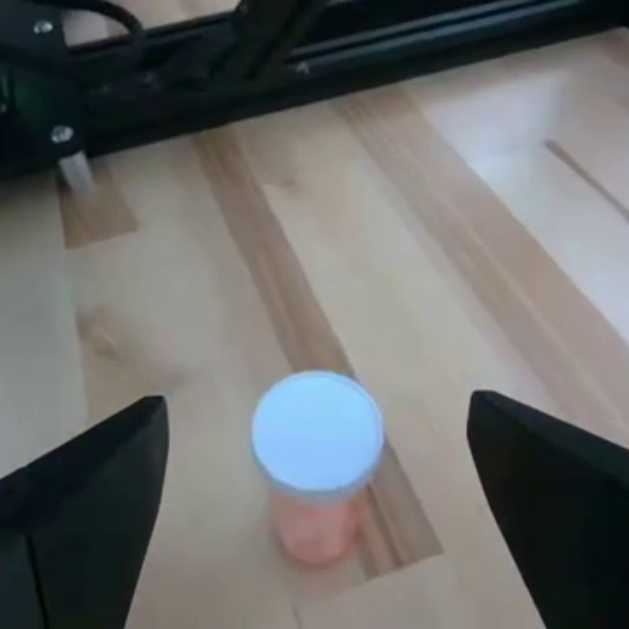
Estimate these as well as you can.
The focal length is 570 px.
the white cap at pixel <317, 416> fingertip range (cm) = 0.2
